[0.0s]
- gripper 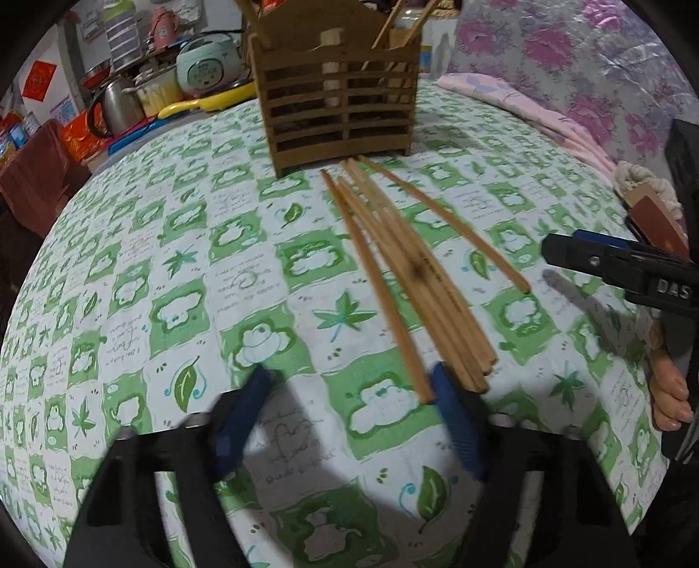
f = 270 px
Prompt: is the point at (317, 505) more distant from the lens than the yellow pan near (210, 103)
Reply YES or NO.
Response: NO.

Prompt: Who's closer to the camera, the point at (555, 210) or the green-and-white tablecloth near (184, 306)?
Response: The green-and-white tablecloth near (184, 306).

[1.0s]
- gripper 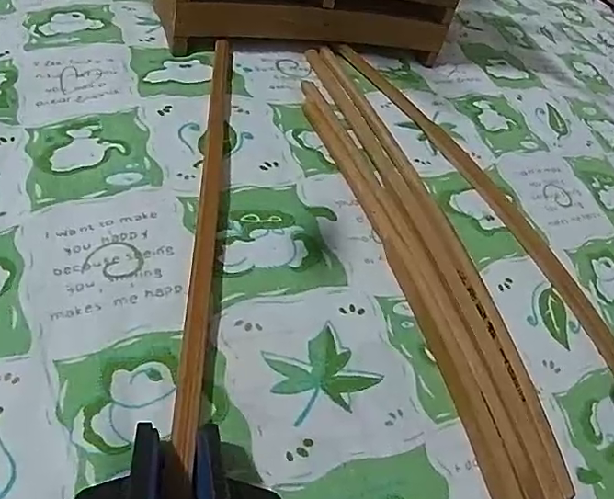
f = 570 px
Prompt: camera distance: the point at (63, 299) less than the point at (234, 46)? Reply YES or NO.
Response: YES.

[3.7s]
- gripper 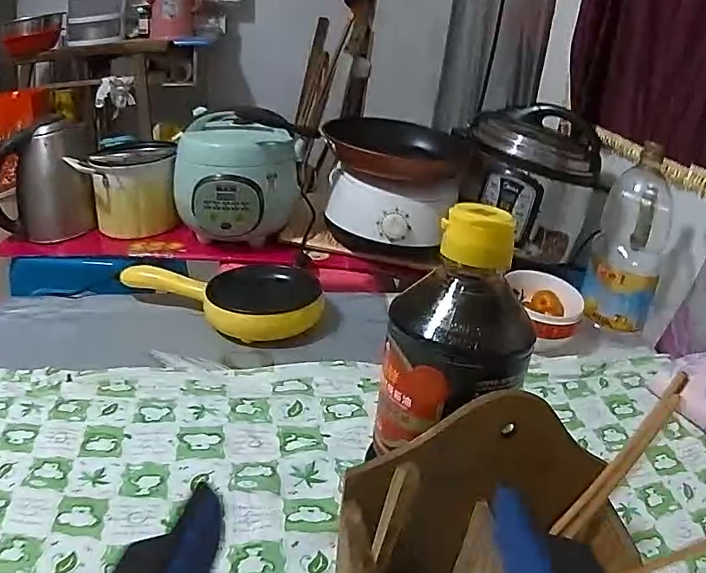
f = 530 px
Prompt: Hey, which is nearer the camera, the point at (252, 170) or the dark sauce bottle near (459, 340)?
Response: The dark sauce bottle near (459, 340).

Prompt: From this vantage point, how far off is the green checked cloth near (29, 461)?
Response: 395 millimetres.

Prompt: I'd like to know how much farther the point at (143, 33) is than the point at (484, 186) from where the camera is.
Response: 924 millimetres.

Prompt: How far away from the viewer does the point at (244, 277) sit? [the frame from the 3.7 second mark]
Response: 696 millimetres.

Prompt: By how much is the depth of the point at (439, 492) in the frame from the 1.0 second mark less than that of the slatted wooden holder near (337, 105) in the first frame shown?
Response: 55 millimetres.

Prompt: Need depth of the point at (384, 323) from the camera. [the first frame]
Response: 136 millimetres.

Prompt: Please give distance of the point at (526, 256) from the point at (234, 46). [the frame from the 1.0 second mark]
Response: 152 millimetres.

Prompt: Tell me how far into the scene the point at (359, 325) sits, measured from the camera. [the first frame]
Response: 136 millimetres.

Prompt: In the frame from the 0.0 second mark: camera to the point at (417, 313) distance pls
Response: 139 millimetres.

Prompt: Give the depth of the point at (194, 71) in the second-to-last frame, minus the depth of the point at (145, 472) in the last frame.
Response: -185 millimetres.

